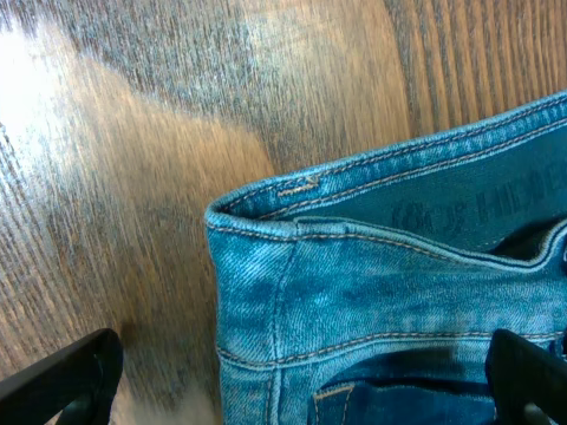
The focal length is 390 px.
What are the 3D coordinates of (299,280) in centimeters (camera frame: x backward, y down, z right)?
(-9.8, 1.7, 0.4)

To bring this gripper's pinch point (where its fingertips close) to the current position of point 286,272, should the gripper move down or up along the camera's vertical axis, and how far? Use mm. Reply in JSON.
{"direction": "up", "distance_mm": 19}

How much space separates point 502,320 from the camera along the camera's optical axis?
0.112 m

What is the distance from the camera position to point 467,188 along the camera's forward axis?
114 mm

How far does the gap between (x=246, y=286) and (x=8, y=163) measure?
62mm

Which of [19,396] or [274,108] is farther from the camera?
[274,108]

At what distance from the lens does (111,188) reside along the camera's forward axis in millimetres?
97

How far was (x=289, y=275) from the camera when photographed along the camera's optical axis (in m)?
0.096

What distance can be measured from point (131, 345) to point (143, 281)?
0.018m

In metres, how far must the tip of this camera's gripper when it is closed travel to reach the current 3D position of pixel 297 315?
0.009

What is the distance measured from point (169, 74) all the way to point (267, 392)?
85mm

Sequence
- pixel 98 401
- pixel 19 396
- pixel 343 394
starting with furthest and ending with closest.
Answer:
pixel 343 394 → pixel 98 401 → pixel 19 396

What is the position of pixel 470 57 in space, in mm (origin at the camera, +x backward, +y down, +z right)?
(-108, -45, 55)

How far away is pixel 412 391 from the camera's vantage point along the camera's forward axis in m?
0.113

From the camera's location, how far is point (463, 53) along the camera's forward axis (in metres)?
0.107

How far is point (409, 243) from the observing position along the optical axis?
0.331ft

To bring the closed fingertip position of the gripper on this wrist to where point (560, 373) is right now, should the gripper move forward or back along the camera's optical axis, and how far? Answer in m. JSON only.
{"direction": "back", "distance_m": 0.029}

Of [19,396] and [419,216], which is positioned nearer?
[19,396]

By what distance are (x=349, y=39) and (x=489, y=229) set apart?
7.3 cm

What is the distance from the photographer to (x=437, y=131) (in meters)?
0.110

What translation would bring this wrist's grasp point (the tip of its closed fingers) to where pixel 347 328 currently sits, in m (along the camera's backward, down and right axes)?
(-0.011, -0.001, 0.013)

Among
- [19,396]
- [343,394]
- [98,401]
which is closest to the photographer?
[19,396]

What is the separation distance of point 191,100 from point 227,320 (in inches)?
2.19

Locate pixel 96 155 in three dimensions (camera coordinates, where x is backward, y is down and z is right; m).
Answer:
(-0.095, -0.014, -0.045)

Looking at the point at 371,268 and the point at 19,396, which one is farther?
the point at 371,268

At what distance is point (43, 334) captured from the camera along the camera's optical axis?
10.1 cm

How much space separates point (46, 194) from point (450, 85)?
0.111 meters
